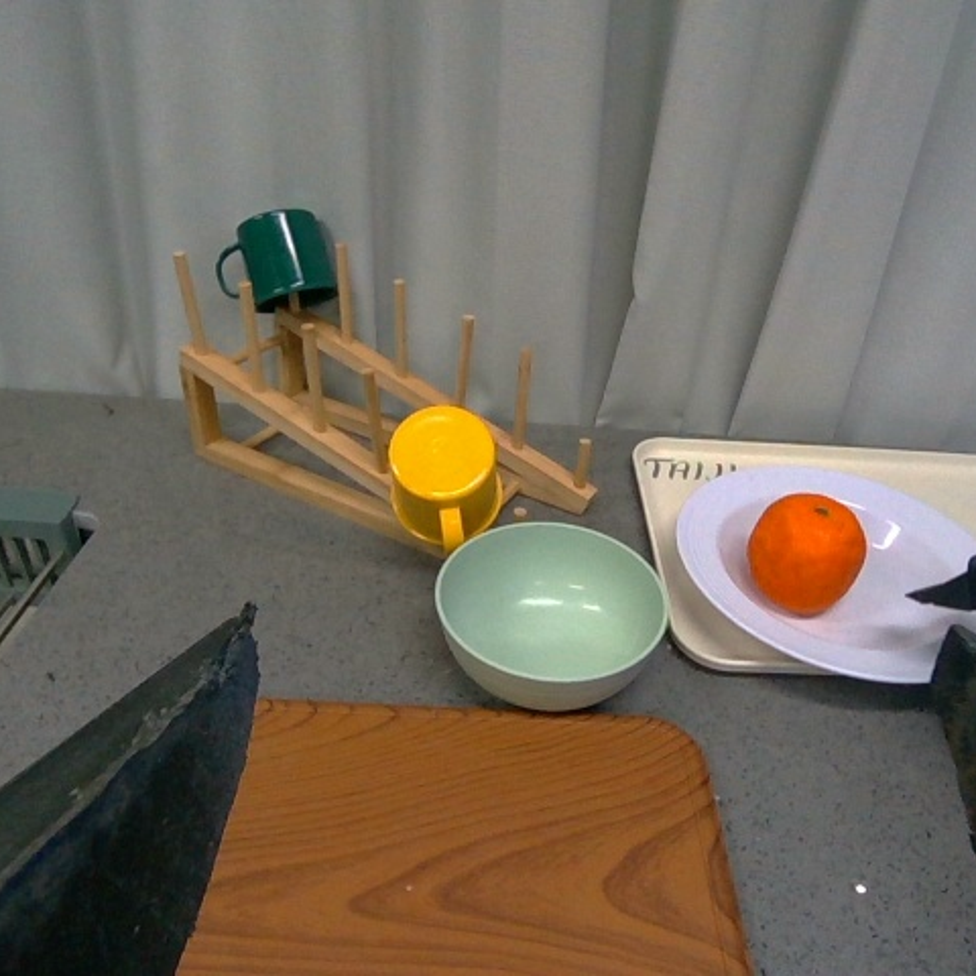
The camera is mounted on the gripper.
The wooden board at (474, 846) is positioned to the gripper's left.
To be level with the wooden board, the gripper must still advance 17.5cm.
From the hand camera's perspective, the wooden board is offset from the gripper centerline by 27.2cm down.
